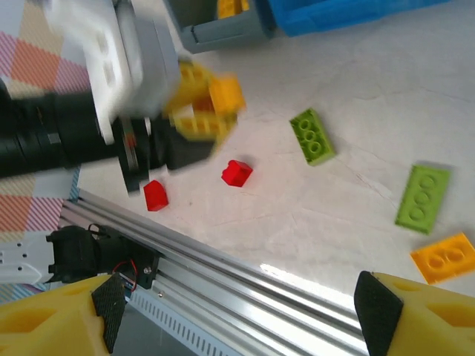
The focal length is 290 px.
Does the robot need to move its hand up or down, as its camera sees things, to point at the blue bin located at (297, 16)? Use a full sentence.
In image space, the end effector points at the blue bin located at (297, 16) after moving up.
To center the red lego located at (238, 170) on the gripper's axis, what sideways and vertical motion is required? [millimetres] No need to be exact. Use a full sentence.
To line the gripper up with the red lego located at (238, 170) in its own frame, it should move 3 millimetres to the right and 92 millimetres down.
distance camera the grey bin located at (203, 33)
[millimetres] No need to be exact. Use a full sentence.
The camera sees the grey bin located at (203, 33) at a depth of 430 millimetres.
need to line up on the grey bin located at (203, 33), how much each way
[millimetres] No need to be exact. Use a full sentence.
You point straight at the grey bin located at (203, 33) after moving 49 millimetres to the left and 77 millimetres up.
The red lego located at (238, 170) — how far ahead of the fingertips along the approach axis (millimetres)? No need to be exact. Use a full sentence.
To be level with the red lego located at (238, 170), the gripper must still advance 291 millimetres.
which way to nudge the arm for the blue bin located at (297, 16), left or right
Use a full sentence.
The side of the gripper that the blue bin located at (297, 16) is on is the right.
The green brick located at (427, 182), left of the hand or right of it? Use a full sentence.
To center on the green brick located at (427, 182), the arm must translate right.
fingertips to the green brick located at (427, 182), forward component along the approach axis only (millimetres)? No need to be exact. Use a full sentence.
Along the gripper's pointing direction, the green brick located at (427, 182) lies ahead of the fingertips by 185 millimetres.
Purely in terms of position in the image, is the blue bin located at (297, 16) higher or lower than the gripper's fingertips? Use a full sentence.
The blue bin located at (297, 16) is higher in the image.
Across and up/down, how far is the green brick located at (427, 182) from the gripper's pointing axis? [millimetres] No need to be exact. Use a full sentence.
In the gripper frame, pointing the fingers straight at the green brick located at (427, 182) calls for a shift of 187 millimetres to the right and 55 millimetres down.
